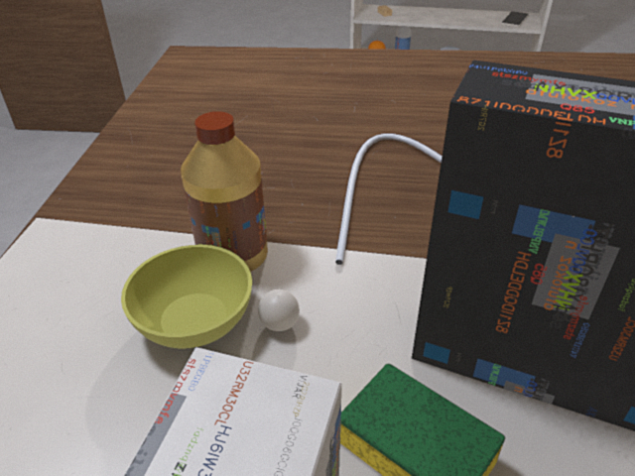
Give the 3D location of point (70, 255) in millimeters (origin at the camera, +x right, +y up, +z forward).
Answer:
(-232, -16, 522)

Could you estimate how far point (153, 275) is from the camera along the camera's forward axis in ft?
1.52

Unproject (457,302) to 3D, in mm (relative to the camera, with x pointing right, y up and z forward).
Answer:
(92, -43, 374)

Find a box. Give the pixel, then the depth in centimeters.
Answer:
(572, 241), 31.4 centimeters

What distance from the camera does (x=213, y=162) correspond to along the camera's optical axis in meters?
0.44

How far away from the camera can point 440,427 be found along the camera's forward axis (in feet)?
1.15

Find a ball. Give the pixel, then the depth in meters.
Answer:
(278, 309), 0.428 meters

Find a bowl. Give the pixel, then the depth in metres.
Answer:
(188,296), 0.474 metres

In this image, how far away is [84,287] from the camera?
489 millimetres

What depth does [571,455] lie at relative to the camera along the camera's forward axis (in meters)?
0.37

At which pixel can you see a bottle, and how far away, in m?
(225, 190), 0.440 m

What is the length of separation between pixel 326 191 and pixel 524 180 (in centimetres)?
31.0

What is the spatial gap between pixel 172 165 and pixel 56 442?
1.140 ft

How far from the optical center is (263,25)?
8.920 ft

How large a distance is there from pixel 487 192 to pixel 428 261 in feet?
0.21

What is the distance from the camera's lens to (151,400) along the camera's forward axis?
400mm

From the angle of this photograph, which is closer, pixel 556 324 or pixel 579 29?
pixel 556 324

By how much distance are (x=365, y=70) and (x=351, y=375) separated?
1.776 feet

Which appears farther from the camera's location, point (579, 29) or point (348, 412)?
point (579, 29)

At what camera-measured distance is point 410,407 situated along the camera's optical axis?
0.36 m
